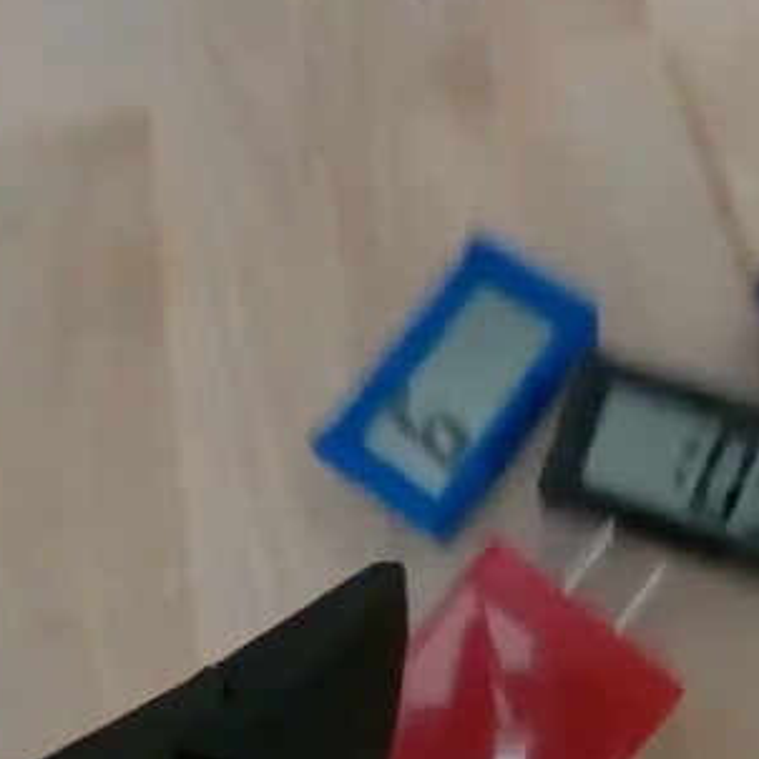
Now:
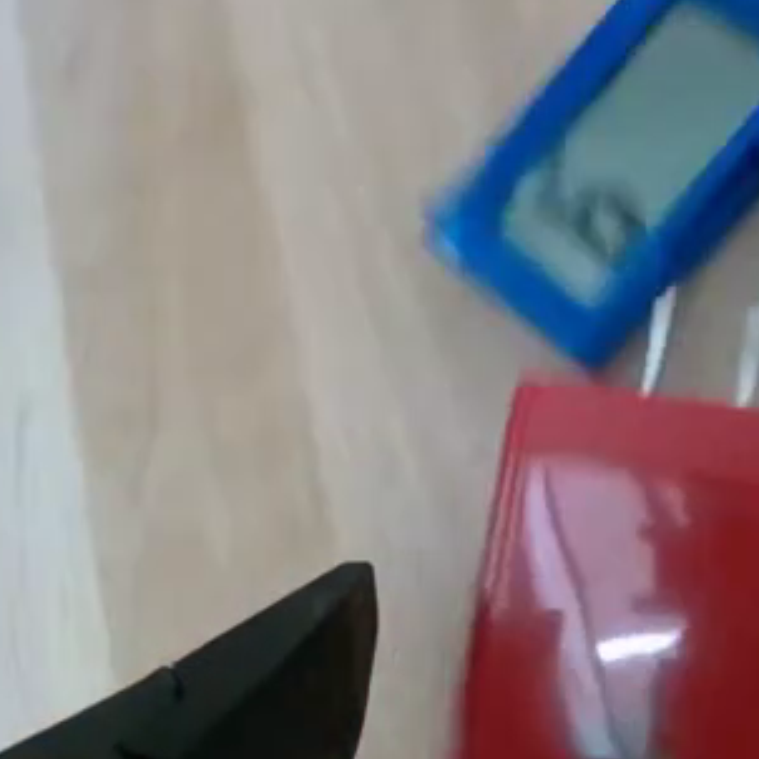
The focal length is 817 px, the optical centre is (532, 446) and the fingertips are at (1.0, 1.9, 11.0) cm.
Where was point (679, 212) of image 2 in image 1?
[491, 433]
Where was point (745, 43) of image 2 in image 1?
[521, 310]
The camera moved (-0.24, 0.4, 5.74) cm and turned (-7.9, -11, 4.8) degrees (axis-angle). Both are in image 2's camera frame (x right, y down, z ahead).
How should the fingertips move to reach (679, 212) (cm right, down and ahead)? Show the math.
Match in image 1: (491, 433)
Lens distortion: small
Without the rotation = (491, 433) rotated by (7.9, 11, -4.8) degrees = (643, 315)
Parallax in y = 315 - 212 = 103 px
Pixels from centre = 315 - 446 = -131 px
Depth = (focal length * move down - pixels from centre * move ahead) / parallax = (817 * 0.4 - (-131) * 5.74) / 103 = (326.8 - (-751.94)) / 103 = 1078.74 / 103 = 10.5 cm
Right of the camera = (x - centre x) * depth / focal length = (679 - 532) * 10.5 / 817 = 1.9 cm
Down from the camera = (y - centre y) * depth / focal length = (212 - 446) * 10.5 / 817 = -3.0 cm
Offset = (right, down, depth) - fingertips = (1.9, -3.0, 10.5) - (1.0, 1.9, 11.0) = (0.9, -4.9, -0.5) cm
Would closing now pinch that exact spot? no
